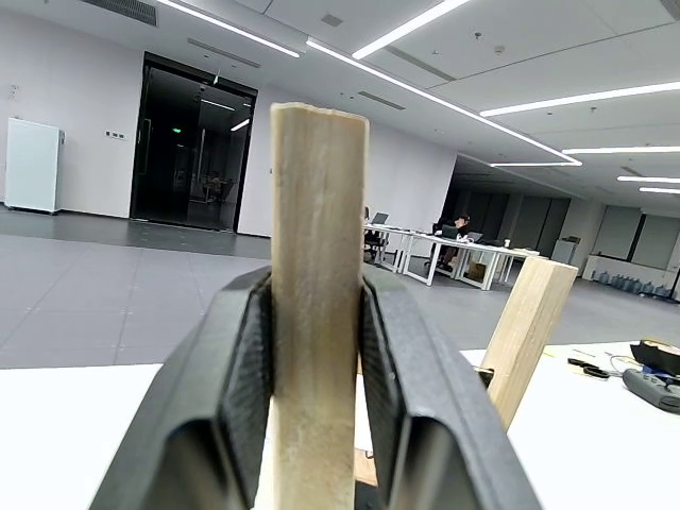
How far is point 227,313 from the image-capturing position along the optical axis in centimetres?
6.8

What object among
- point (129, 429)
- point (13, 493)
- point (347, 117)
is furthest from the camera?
point (13, 493)

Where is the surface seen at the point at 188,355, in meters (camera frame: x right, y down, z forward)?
(-0.028, 0.017, 0.060)

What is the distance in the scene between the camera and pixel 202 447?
55mm

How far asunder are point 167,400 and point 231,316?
0.02 m

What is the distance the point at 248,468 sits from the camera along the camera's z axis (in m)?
0.06

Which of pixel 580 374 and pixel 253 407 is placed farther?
pixel 580 374

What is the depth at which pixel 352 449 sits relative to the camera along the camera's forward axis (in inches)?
3.49

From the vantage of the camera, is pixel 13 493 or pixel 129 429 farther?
pixel 13 493

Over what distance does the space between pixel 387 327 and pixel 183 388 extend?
39 millimetres

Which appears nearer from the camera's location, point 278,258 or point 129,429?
point 129,429

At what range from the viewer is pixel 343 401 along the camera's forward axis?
8.3 cm

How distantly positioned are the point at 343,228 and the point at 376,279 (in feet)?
0.05

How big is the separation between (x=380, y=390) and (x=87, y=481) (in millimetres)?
316

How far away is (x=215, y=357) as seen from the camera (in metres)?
0.06

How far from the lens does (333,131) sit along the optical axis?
75 mm

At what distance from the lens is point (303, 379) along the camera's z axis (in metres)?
0.08

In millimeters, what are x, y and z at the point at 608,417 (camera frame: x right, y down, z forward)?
(447, 247, 527)

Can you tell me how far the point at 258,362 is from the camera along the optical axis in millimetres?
71

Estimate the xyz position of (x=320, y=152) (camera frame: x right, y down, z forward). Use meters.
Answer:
(-0.004, -0.027, 0.075)

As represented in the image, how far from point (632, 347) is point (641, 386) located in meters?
0.22

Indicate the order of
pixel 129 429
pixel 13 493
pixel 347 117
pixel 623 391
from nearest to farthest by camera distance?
pixel 129 429
pixel 347 117
pixel 13 493
pixel 623 391

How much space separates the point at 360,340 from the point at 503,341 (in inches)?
9.48
